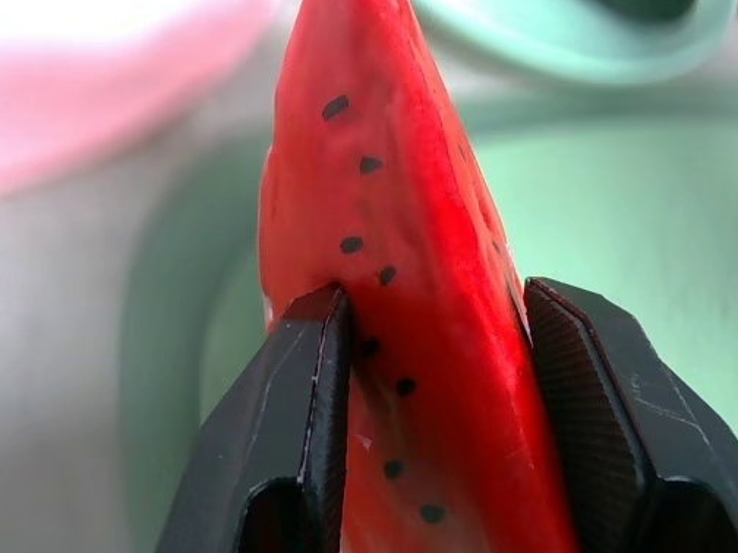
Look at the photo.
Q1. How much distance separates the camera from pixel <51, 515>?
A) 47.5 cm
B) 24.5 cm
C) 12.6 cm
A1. C) 12.6 cm

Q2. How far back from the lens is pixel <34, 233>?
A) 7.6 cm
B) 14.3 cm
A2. B) 14.3 cm

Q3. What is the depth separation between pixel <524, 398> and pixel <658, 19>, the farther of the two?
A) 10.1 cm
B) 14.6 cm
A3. B) 14.6 cm

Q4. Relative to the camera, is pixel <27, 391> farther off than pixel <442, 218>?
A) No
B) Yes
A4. B) Yes

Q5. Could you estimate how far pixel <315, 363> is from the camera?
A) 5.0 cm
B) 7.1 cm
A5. B) 7.1 cm

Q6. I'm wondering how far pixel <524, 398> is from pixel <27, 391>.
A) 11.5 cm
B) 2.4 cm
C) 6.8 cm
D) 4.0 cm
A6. A) 11.5 cm

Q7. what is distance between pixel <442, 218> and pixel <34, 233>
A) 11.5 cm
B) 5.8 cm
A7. A) 11.5 cm

